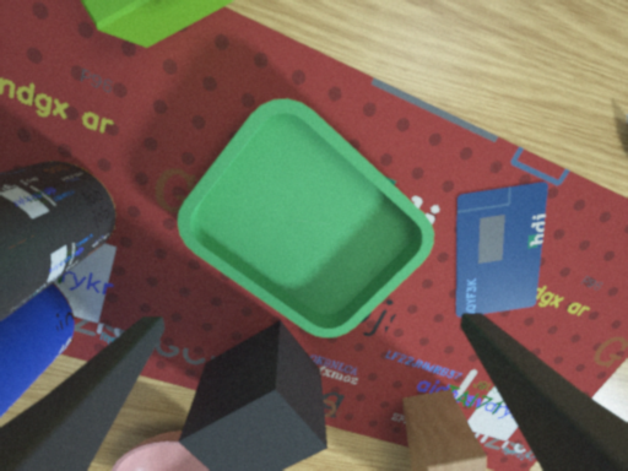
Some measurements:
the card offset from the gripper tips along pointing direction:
10 cm.
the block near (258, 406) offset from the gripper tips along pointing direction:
4 cm.
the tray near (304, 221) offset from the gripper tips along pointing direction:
10 cm.
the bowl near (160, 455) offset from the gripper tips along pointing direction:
10 cm.
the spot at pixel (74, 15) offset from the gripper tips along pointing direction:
9 cm.
